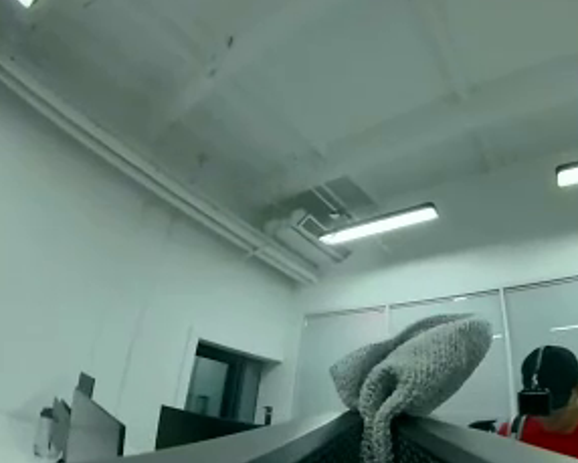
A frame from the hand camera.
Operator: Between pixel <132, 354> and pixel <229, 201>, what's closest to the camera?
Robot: pixel <132, 354>
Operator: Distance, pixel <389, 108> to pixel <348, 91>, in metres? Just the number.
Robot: 0.38
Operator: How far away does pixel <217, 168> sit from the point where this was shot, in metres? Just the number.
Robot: 3.56
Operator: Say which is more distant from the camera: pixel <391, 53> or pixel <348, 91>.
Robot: pixel <348, 91>
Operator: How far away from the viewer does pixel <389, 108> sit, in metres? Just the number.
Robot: 2.50
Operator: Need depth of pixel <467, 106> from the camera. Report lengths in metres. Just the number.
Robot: 2.16
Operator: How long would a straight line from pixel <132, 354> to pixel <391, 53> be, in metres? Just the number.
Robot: 3.18
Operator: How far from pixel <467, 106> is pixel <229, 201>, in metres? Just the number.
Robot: 2.68
